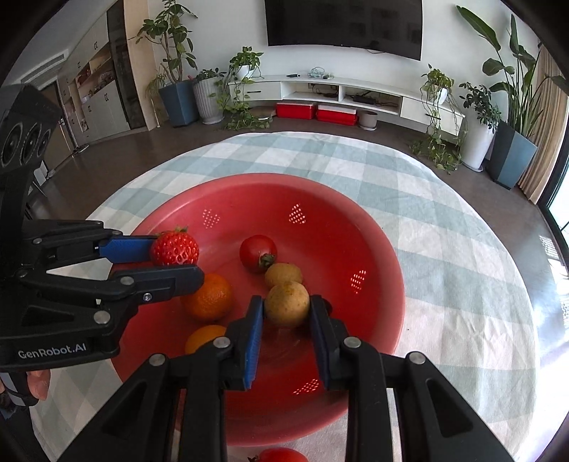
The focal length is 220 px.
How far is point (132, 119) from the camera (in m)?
2.172
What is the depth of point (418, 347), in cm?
13.1
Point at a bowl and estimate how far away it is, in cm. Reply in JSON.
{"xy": [319, 230], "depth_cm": 17.5}
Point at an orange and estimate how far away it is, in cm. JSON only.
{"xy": [210, 304], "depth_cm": 13.5}
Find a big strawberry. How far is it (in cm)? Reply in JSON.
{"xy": [173, 247], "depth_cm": 12.3}
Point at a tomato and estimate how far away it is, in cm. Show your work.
Pixel: (258, 251)
Opposite edges: (244, 266), (271, 239)
Span in pixels = sqrt((271 - 244)^2 + (266 - 239)^2) = 38 px
Physical span: about 3.0 cm
Distance from the camera = focal length * physical span / span in pixels = 220 * 3.0 / 38 = 17.4 cm
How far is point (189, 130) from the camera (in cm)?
190.1
